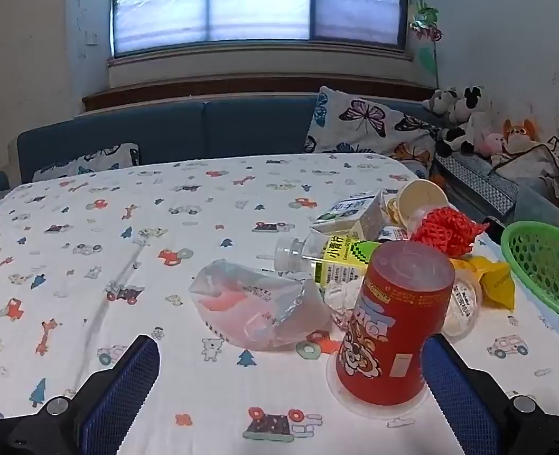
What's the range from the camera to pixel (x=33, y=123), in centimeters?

135.5 centimeters

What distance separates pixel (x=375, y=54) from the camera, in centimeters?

194.3 centimeters

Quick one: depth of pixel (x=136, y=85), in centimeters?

168.5 centimeters

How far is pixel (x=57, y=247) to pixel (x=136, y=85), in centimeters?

162.7 centimeters

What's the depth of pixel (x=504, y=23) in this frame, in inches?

39.9 inches

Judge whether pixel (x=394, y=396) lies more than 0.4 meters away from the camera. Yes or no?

No

